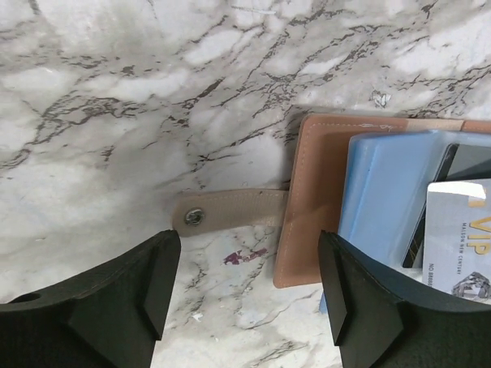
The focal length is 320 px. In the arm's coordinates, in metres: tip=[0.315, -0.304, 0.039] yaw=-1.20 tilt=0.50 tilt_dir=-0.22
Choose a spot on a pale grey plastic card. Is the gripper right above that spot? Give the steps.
Pale grey plastic card: at (471, 235)
Going straight down, the gripper lands at: (237, 216)
Offset right in the picture ≈ 0.134 m
Offset up in the picture ≈ -0.021 m
Picture right, in the arm's axes = (cos(yaw), sin(yaw)) = (cos(-1.20), sin(-1.20)) = (0.362, -0.932)
Picture up, in the arm's axes = (-sin(yaw), cos(yaw)) = (0.932, 0.362)
Move = offset right * picture right + offset up * picture up = 0.134 * (0.362, -0.932) + (-0.021) * (0.932, 0.362) = (0.029, -0.132) m
New position = tip + move = (0.315, -0.304) + (0.029, -0.132) = (0.344, -0.436) m
Distance to move = sqrt(0.029^2 + (-0.132)^2) = 0.135 m
Lined up (within 0.02 m)? 0.135 >= 0.02, so no
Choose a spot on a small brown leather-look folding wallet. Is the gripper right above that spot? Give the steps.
Small brown leather-look folding wallet: at (312, 186)
Going straight down, the gripper lands at: (237, 216)
Offset right in the picture ≈ 0.039 m
Offset up in the picture ≈ 0.015 m
Picture right, in the arm's axes = (cos(yaw), sin(yaw)) = (cos(-1.20), sin(-1.20)) = (0.362, -0.932)
Picture up, in the arm's axes = (-sin(yaw), cos(yaw)) = (0.932, 0.362)
Move = offset right * picture right + offset up * picture up = 0.039 * (0.362, -0.932) + 0.015 * (0.932, 0.362) = (0.028, -0.031) m
New position = tip + move = (0.315, -0.304) + (0.028, -0.031) = (0.343, -0.335) m
Distance to move = sqrt(0.028^2 + (-0.031)^2) = 0.042 m
Lined up (within 0.02 m)? 0.042 >= 0.02, so no
